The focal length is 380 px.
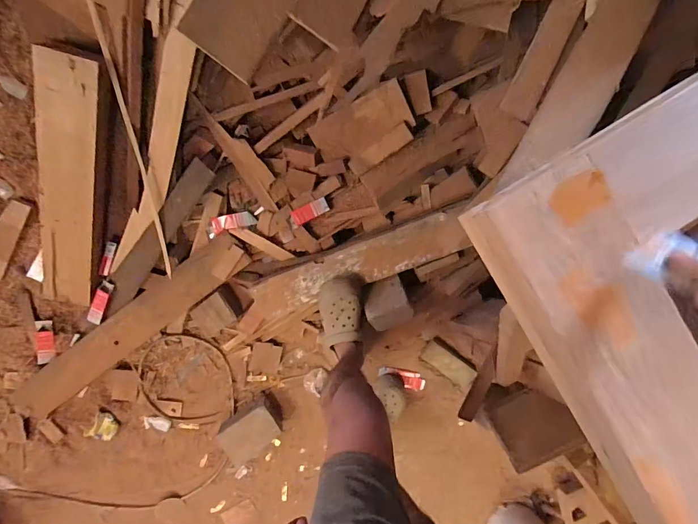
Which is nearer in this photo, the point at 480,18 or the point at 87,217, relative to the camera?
the point at 480,18

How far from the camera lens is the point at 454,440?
1246 mm

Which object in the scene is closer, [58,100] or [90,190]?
[58,100]

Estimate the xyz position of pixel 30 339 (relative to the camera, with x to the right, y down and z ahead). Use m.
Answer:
(-0.959, 0.233, 1.153)

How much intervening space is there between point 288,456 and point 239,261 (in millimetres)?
656

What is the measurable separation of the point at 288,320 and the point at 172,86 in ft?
2.205

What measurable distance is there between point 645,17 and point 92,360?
1472 mm

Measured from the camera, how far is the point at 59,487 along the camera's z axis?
1.302 m

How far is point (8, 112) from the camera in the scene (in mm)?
951

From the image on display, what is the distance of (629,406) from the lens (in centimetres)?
32.6

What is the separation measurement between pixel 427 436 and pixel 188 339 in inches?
32.53

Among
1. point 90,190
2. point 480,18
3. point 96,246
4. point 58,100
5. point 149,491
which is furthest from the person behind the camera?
point 149,491

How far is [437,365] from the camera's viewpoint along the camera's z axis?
1.200 meters

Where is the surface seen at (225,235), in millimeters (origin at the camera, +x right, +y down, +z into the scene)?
(-350, -75, 1082)

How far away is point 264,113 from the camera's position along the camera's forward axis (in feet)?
3.404

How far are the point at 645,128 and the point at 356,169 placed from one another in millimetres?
733

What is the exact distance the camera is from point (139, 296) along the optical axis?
1123 mm

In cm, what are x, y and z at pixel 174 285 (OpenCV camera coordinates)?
(-50.6, 6.6, 111.1)

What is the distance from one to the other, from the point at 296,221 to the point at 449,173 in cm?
43.3

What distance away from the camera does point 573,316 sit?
0.322 metres

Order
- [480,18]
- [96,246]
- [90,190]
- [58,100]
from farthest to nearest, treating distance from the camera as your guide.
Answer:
[96,246] > [90,190] > [58,100] > [480,18]

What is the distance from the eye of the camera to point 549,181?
1.076ft

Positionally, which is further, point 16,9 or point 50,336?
point 50,336
